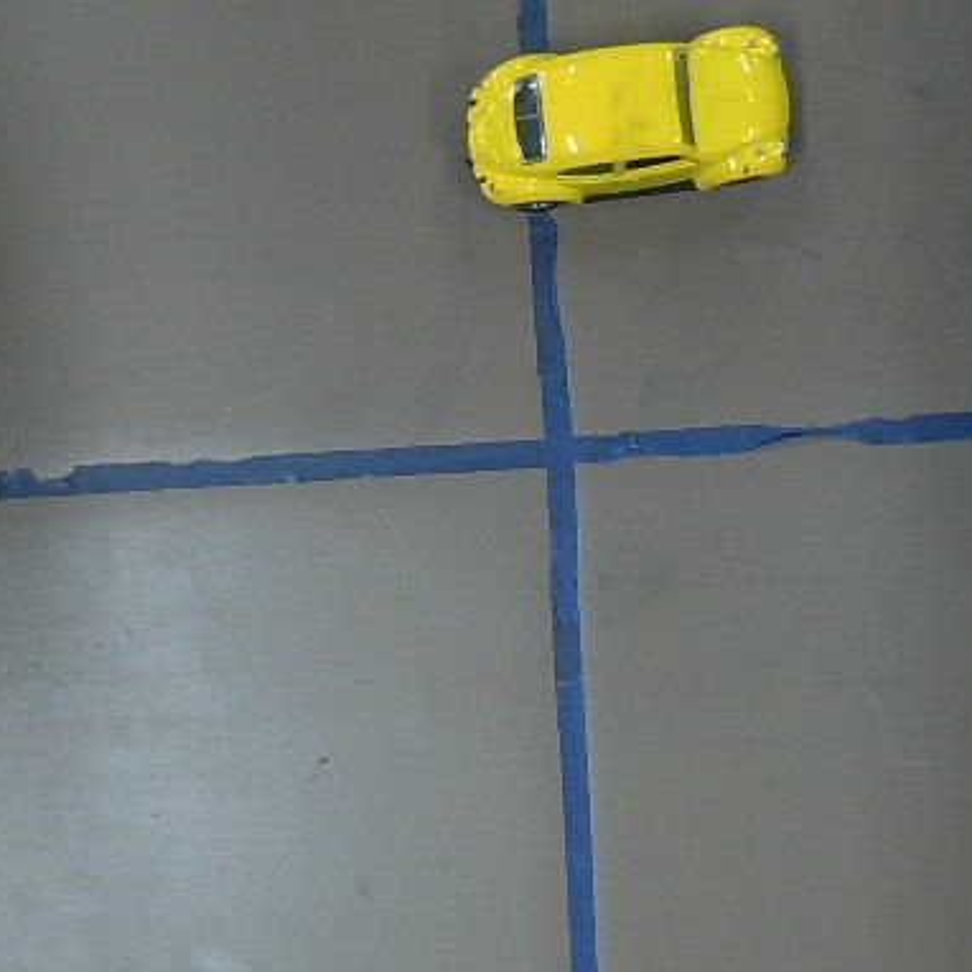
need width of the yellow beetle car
around 46 millimetres

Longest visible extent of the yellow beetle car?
around 103 millimetres

